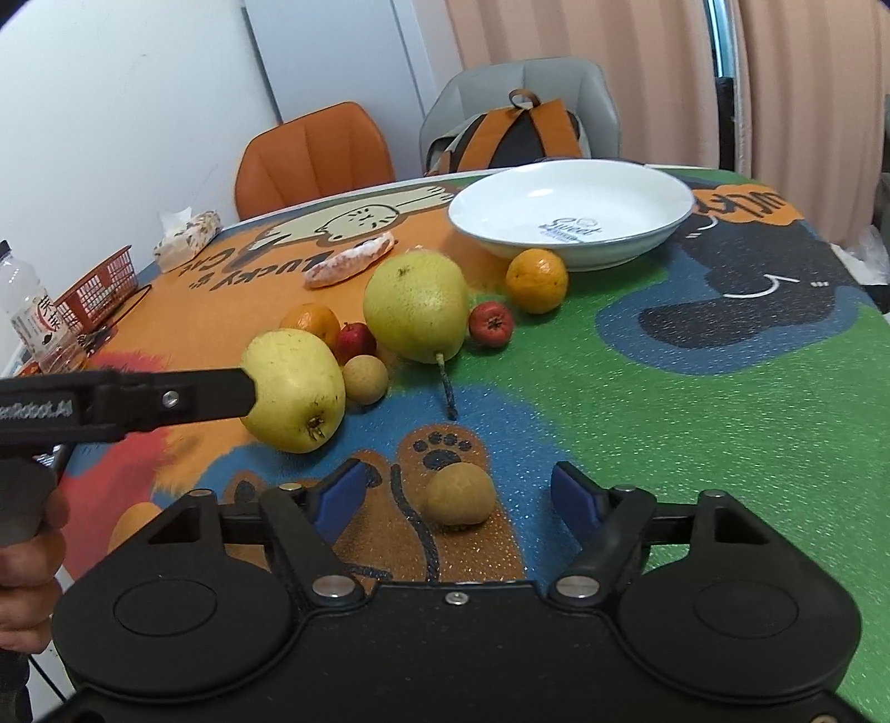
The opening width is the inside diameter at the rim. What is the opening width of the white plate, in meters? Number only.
0.192
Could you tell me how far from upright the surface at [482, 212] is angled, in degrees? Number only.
53
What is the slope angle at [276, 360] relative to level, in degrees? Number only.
21
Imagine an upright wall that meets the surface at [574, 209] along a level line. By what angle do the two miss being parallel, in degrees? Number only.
81
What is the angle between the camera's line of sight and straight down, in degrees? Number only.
51
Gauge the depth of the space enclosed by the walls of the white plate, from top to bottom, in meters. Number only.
0.033
